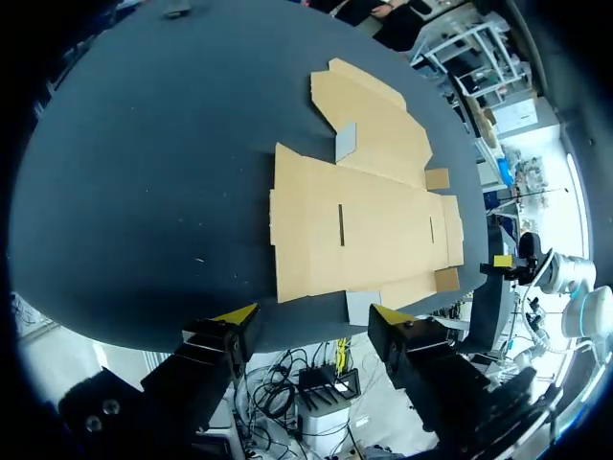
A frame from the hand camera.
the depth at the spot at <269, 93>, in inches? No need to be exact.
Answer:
7
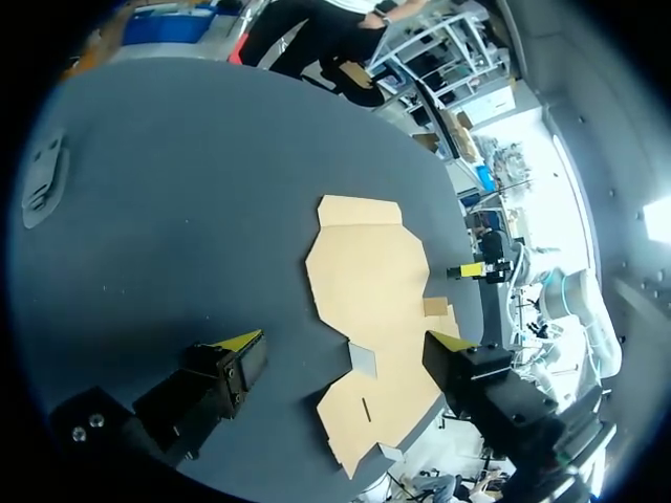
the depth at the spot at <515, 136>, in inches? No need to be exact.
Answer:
118
